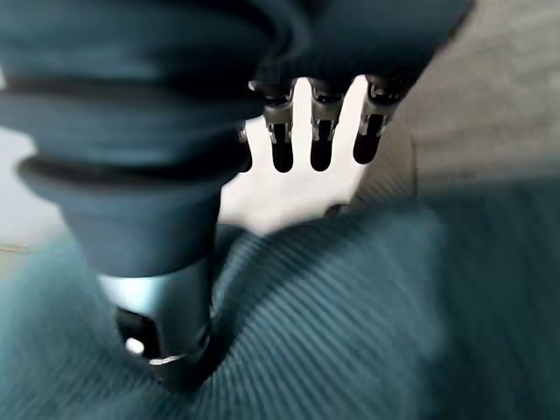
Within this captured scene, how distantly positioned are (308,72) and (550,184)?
73 millimetres

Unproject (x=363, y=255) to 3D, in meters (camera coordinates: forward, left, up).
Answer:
(0.081, -0.028, -0.010)

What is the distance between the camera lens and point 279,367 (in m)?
0.080

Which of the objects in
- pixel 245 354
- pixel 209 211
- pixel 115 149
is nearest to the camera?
pixel 115 149

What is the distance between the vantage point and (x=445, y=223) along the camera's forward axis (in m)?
0.080

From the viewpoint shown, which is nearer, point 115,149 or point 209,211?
point 115,149

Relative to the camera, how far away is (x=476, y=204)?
7.9 centimetres

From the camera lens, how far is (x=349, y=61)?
6.1cm

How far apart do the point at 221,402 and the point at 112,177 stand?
7.0 cm

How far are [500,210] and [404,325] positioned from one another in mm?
42

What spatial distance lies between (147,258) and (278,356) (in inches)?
1.97

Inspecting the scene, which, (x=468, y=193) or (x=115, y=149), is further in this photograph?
(x=468, y=193)

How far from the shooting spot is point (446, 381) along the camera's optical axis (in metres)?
0.061

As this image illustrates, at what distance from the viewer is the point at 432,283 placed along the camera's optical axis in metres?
0.073

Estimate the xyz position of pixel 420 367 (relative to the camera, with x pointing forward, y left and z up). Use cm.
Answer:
(6.3, -3.5, -3.3)

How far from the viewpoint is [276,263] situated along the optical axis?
0.089m

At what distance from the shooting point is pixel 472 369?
0.196 ft
